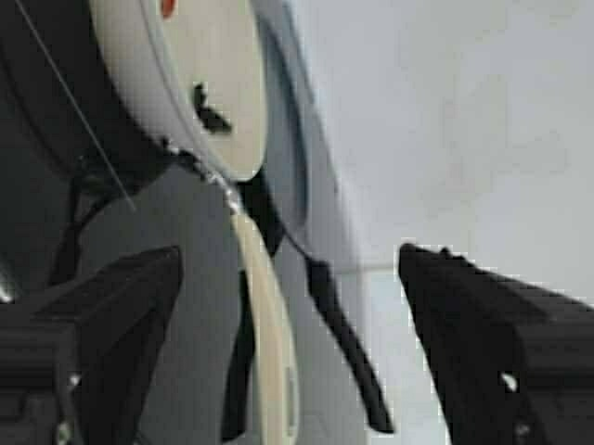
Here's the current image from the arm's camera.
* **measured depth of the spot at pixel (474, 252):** 86.3 cm
